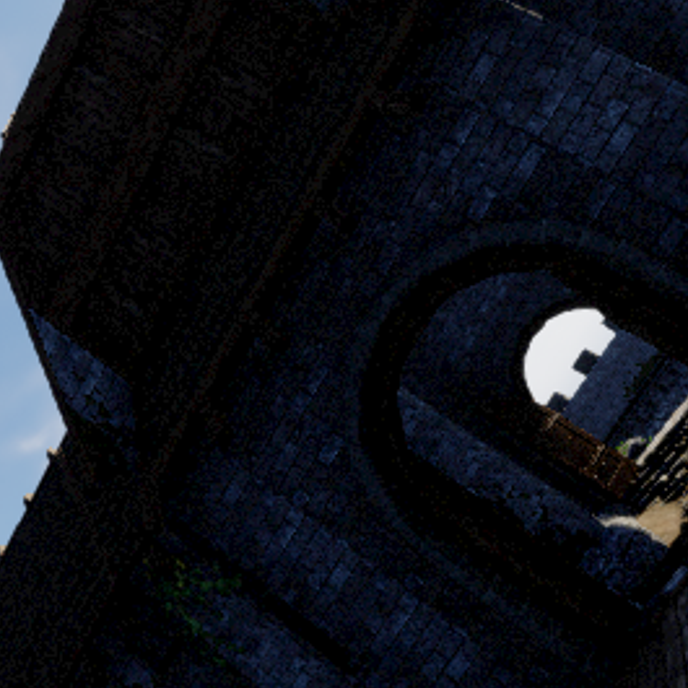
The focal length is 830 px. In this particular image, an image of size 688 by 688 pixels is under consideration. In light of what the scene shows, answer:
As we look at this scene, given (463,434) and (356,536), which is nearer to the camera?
(356,536)

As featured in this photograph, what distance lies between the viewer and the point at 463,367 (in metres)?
19.9

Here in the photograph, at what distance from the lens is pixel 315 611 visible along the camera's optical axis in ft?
29.0

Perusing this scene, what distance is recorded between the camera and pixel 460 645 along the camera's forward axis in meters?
8.33

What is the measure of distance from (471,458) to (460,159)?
9.27 meters

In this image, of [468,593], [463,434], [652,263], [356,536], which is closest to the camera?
[652,263]

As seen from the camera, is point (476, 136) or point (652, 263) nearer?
point (652, 263)

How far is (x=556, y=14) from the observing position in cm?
1099

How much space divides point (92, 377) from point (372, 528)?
3.78 metres

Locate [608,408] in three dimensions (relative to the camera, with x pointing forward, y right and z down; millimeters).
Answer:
(44590, 13920, 3484)

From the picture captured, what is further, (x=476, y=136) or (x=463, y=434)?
(x=463, y=434)

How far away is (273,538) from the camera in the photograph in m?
8.98

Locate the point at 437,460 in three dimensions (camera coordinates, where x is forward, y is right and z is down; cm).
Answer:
(1680, 187, 237)

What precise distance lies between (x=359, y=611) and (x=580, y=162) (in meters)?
5.00

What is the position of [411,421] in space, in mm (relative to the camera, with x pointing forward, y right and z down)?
(16961, 1363, 1603)

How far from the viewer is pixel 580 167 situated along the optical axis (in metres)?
8.01

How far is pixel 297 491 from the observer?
8.94m

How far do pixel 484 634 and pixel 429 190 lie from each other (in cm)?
448

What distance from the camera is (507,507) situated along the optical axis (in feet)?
53.7

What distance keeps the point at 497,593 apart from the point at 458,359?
1221 centimetres

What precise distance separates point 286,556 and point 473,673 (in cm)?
226

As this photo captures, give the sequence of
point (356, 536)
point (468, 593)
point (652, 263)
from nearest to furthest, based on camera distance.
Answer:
point (652, 263) < point (468, 593) < point (356, 536)

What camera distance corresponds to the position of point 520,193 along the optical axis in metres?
8.18
